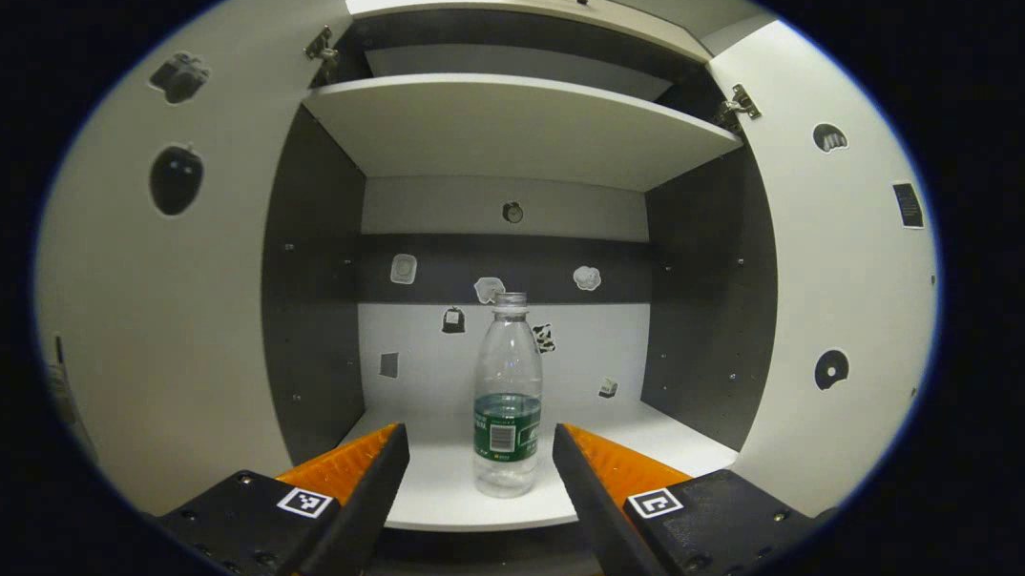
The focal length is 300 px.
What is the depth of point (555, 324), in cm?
45.7
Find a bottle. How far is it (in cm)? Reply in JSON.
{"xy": [507, 365], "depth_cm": 24.5}
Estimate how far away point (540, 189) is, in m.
0.454
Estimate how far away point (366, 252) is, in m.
0.425
